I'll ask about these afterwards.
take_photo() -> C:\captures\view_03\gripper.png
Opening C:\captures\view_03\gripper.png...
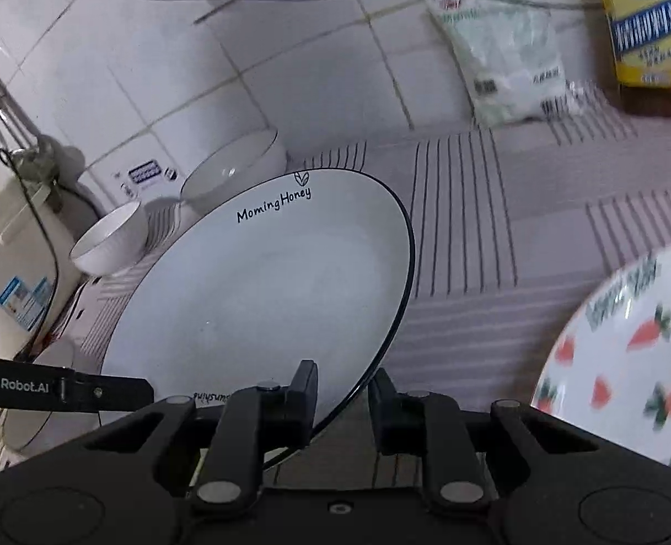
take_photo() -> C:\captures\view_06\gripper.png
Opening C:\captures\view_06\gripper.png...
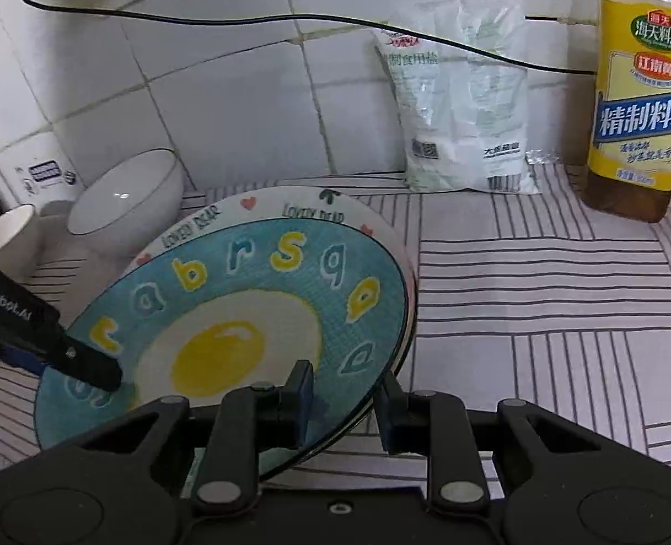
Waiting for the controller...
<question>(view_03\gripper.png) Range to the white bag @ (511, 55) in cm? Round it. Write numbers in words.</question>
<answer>twenty-nine centimetres</answer>
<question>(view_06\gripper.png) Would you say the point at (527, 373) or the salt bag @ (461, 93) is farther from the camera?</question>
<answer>the salt bag @ (461, 93)</answer>
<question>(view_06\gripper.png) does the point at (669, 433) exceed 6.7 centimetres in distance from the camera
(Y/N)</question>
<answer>Y</answer>
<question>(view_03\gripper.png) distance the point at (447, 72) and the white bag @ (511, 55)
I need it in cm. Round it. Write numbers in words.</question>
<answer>nine centimetres</answer>
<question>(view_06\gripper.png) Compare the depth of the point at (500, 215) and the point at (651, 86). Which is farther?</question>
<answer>the point at (500, 215)</answer>
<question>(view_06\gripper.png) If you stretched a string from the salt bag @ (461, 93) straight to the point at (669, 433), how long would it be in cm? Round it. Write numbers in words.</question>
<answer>twenty-five centimetres</answer>
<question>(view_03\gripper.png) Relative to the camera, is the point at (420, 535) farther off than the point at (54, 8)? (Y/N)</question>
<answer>N</answer>
